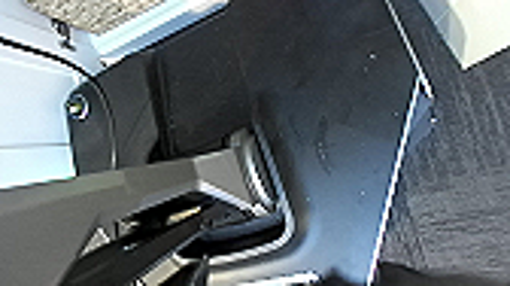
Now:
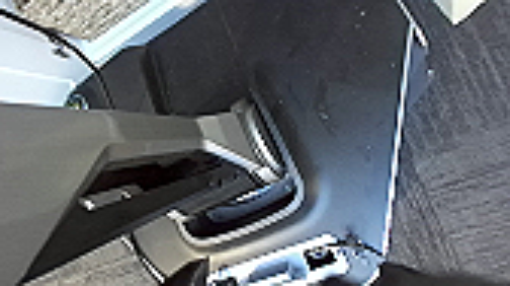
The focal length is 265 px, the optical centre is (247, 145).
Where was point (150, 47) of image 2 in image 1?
[157, 52]
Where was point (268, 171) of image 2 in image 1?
[259, 207]
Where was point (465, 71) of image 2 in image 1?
[469, 114]
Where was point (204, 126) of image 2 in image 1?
[200, 165]
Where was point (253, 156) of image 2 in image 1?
[246, 193]
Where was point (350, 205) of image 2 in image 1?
[337, 247]
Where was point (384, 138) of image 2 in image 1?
[378, 186]
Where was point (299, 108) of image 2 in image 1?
[298, 142]
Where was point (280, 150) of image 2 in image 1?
[274, 183]
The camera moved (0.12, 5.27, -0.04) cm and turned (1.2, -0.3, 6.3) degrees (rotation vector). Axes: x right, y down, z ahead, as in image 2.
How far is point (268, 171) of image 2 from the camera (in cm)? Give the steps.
Match in image 1: (259, 207)
Lens distortion: small
With the camera's turn undone = (259, 207) rotated by (-1.2, 0.3, -6.3) degrees = (268, 211)
Disparity in y = 211 − 171 = 40 px
Pixels from centre = 211 − 145 = 66 px
Depth = (focal length × move down − pixels from centre × move ahead) ÷ disparity = (265 × 5.27 − 66 × (-0.04)) ÷ 40 = (1396.55 − (-2.64)) ÷ 40 = 1399.19 ÷ 40 = 35.0 cm
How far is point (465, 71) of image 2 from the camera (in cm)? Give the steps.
Match in image 1: (469, 114)
Lens distortion: small
With the camera's turn undone = (469, 114) rotated by (-1.2, 0.3, -6.3) degrees = (466, 95)
Disparity in y = 95 − 71 = 24 px
Pixels from centre = 95 − 145 = -50 px
Depth = (focal length × move down − pixels from centre × move ahead) ÷ disparity = (265 × 5.27 − (-50) × (-0.04)) ÷ 24 = (1396.55 − 2) ÷ 24 = 1394.55 ÷ 24 = 58.1 cm
